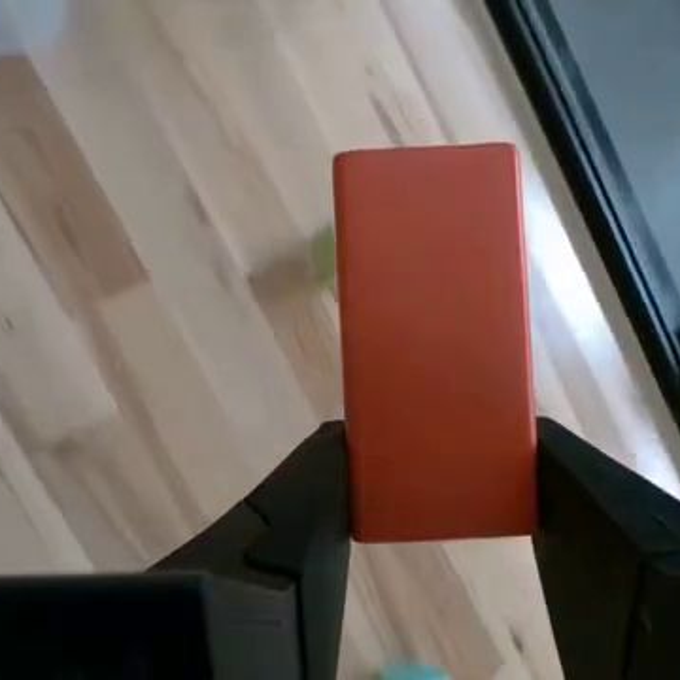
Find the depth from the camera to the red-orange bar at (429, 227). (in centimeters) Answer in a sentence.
The red-orange bar at (429, 227) is at a depth of 9.6 cm.
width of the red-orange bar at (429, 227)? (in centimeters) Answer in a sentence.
To grasp the red-orange bar at (429, 227), the gripper must open about 2.9 cm.
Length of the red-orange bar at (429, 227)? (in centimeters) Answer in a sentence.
Along its longest axis, the red-orange bar at (429, 227) measures 6.1 cm.
